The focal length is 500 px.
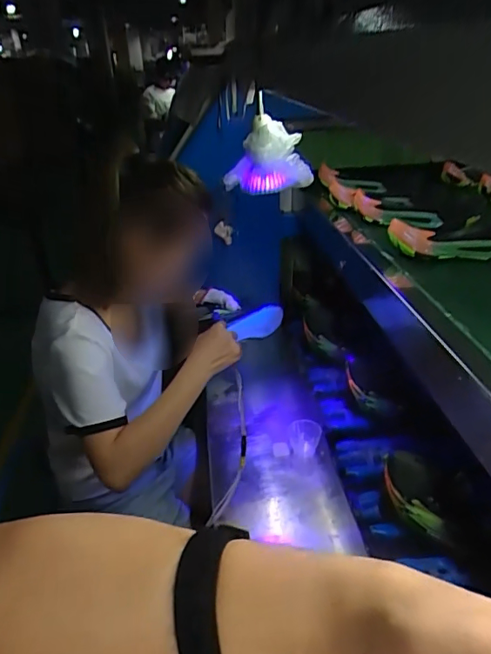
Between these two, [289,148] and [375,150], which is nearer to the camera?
[289,148]

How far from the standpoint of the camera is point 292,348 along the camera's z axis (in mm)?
1340

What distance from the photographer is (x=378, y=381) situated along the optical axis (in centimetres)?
100.9

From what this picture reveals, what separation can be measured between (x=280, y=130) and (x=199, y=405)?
833 millimetres

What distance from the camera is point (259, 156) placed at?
28.64 inches

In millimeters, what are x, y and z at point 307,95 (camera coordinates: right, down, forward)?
(97, -361, 773)

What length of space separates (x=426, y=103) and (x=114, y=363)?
0.765 metres

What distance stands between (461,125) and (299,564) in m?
1.068

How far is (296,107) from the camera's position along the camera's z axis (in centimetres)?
79.5

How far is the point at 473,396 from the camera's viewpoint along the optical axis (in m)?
0.896

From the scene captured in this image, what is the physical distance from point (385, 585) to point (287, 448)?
72.0cm

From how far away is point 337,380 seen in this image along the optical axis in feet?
3.651

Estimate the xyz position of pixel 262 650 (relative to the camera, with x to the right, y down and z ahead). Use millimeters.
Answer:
(8, 152, 232)

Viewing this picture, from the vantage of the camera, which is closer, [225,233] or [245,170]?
[245,170]

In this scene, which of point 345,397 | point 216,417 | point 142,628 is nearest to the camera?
point 142,628

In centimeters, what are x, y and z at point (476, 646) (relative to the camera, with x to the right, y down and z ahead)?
(8.1, 11.3, 17.5)

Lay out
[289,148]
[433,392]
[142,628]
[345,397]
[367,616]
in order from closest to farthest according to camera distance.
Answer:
[367,616] → [142,628] → [289,148] → [433,392] → [345,397]

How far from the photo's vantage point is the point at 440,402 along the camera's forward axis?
94.2cm

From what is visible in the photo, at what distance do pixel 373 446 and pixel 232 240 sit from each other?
56.7 centimetres

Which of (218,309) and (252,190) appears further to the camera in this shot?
(218,309)

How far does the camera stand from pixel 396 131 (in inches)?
39.94

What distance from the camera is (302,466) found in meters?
0.903

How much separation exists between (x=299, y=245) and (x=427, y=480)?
66.2 centimetres
